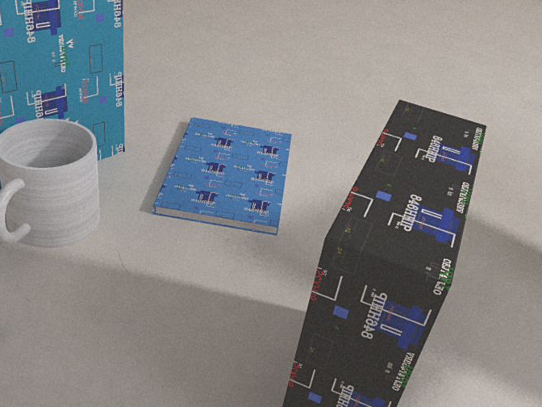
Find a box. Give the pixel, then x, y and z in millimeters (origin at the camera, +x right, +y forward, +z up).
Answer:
(387, 262), at (52, 265, -26)

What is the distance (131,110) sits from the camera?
0.764 meters

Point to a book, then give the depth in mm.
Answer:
(227, 177), 655 mm

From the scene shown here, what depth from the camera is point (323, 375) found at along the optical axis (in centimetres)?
32.1

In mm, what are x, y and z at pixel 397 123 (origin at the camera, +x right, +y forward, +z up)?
(78, 369, 50)

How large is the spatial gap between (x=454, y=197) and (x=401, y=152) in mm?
45

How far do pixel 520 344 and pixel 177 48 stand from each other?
658 millimetres

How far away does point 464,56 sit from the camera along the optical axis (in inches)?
42.39

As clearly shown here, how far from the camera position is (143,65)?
0.869 meters

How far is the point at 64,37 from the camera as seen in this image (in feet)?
1.833

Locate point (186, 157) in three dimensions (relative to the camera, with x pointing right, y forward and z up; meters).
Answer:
(-0.095, 0.674, 0.052)

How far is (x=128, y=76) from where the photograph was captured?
32.95 inches

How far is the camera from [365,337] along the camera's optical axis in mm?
294

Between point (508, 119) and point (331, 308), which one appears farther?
point (508, 119)

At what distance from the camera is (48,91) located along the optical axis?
577 millimetres

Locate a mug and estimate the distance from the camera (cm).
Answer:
(46, 193), 51.0 cm

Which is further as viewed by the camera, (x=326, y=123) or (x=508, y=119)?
(x=508, y=119)

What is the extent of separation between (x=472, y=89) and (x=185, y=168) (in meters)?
0.542

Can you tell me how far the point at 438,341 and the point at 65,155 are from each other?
39.0 centimetres
